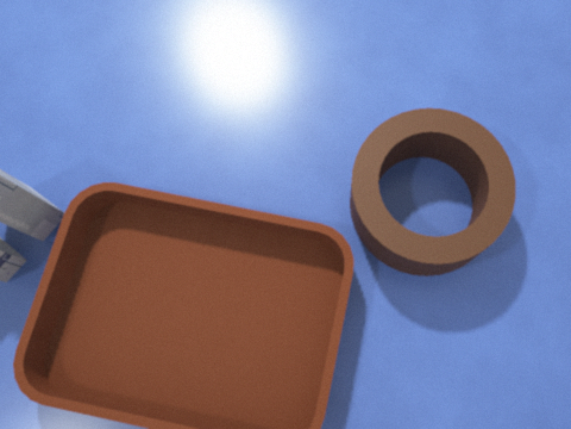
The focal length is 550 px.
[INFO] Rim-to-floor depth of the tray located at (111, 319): 2.7 cm
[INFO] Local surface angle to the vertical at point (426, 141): 0°
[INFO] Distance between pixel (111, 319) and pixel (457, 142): 27.8 cm
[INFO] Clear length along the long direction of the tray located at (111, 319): 19.4 cm
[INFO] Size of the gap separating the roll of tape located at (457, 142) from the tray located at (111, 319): 1.4 cm
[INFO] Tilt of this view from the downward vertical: 17°
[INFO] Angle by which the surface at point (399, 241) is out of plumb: 90°
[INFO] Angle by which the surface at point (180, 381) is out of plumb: 90°
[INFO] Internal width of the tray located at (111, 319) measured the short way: 14.0 cm
